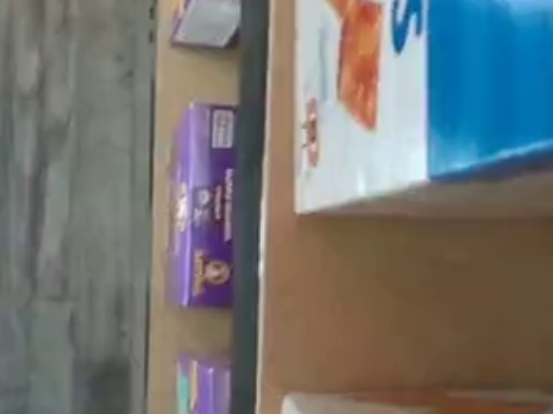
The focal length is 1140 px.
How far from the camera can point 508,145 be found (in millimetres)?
158

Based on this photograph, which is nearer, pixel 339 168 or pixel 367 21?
pixel 367 21

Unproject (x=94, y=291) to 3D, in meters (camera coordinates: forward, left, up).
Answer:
(1.031, 0.162, -0.076)

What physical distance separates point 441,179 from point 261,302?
142 millimetres

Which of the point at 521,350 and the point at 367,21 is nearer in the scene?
the point at 367,21

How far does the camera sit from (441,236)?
0.333m

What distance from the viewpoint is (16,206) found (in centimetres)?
102.6

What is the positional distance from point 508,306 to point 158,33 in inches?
27.63

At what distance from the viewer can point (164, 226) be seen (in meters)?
0.947

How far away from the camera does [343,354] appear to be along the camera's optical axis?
32.7 centimetres

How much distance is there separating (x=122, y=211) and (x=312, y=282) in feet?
2.390

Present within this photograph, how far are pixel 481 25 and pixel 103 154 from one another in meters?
0.889

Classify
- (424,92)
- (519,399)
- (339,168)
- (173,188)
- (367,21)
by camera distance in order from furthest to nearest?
1. (173,188)
2. (519,399)
3. (339,168)
4. (367,21)
5. (424,92)

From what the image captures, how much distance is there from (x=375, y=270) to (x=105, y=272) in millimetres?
729

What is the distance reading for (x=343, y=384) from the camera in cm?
32.7

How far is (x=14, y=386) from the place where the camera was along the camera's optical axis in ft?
3.330

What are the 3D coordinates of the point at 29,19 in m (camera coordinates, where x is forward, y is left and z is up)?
(1.038, 0.215, 0.162)

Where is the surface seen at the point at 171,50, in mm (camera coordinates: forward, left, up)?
(985, 87, 131)

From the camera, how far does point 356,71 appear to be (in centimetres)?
24.9

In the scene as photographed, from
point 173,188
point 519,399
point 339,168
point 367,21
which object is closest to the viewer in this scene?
point 367,21

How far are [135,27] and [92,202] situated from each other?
0.162 metres

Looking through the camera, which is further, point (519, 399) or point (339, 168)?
point (519, 399)

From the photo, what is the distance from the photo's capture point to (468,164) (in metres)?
0.175
